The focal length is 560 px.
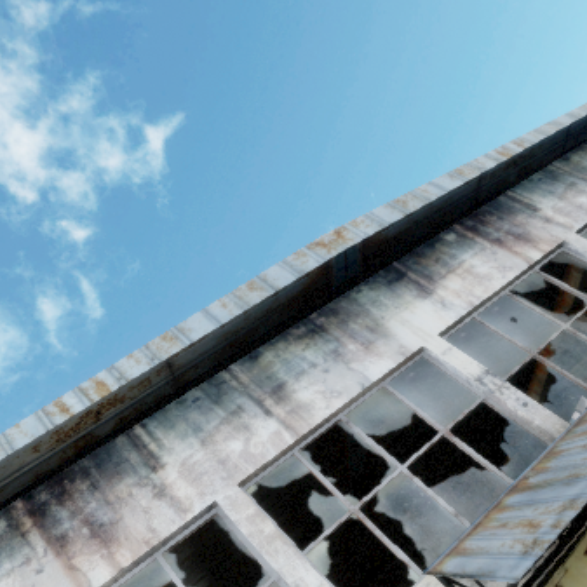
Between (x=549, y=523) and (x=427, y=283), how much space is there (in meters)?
5.68

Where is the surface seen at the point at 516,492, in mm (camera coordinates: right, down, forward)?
(2832, 2520, 6493)

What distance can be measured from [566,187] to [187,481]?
10.0 m

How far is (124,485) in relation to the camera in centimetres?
766

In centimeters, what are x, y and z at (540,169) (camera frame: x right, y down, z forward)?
(578, -280, 1292)

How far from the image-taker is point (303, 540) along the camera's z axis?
1434 cm

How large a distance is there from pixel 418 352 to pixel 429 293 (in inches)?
54.9

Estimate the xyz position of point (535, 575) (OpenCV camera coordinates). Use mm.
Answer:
(2858, 3332, 5869)

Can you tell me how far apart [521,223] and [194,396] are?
7.35 meters

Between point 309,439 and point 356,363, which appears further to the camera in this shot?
point 356,363

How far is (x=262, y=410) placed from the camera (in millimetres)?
8372

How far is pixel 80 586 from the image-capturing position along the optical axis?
664cm

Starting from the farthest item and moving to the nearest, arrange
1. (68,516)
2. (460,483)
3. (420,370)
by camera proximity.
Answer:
(460,483)
(420,370)
(68,516)

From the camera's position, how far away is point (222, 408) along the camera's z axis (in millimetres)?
8492

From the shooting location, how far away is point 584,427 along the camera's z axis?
6960 millimetres

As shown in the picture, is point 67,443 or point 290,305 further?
point 290,305

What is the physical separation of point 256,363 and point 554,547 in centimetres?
520

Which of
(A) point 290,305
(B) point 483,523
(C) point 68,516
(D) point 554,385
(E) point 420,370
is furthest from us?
(D) point 554,385

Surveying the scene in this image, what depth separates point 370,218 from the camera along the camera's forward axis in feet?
34.9

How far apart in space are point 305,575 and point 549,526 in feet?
9.74

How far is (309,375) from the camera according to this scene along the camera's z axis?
8.80 metres

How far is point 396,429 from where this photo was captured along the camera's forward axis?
49.2 ft

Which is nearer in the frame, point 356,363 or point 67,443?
point 67,443
